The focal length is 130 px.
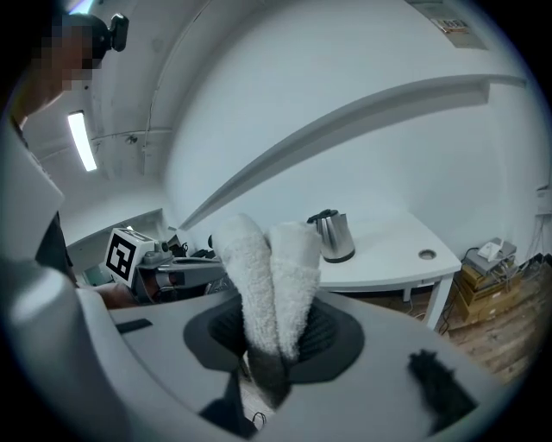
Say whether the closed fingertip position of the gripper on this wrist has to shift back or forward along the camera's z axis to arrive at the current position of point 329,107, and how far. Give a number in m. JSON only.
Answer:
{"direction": "forward", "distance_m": 0.456}

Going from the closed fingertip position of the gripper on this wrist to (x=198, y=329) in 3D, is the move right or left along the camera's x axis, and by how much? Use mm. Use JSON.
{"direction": "left", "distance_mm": 29}

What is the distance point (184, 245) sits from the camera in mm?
2762

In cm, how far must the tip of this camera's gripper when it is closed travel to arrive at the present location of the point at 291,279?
4.5

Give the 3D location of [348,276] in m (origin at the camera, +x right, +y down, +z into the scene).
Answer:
(0.259, 0.208, 0.415)

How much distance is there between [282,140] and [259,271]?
904 mm

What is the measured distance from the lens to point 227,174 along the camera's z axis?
3.883ft

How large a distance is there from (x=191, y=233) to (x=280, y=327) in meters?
3.35

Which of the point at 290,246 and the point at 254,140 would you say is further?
the point at 254,140

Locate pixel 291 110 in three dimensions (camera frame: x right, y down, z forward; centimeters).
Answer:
(9.3, -69.4, 68.3)

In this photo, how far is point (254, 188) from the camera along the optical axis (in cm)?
124.2

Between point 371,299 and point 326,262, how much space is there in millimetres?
242

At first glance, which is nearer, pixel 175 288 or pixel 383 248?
pixel 175 288

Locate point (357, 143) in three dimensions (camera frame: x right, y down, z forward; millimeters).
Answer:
(503, -470, 667)

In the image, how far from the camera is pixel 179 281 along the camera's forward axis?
14.6 cm

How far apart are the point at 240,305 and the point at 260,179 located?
1178 mm

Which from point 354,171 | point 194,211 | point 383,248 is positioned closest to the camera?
point 383,248

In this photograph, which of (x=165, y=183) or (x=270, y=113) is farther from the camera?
(x=165, y=183)

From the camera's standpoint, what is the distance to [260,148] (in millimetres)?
899

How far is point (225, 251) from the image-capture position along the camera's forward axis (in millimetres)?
87

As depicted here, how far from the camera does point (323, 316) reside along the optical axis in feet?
0.20

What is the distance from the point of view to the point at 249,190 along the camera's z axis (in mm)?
1288

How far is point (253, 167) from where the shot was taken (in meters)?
1.12

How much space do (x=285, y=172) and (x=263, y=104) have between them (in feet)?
1.77

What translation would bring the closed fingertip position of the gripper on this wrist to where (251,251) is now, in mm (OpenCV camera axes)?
(-9, -32, -24)

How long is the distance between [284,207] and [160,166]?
340.4 centimetres

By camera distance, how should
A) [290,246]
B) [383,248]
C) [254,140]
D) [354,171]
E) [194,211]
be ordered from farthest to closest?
1. [194,211]
2. [254,140]
3. [354,171]
4. [383,248]
5. [290,246]
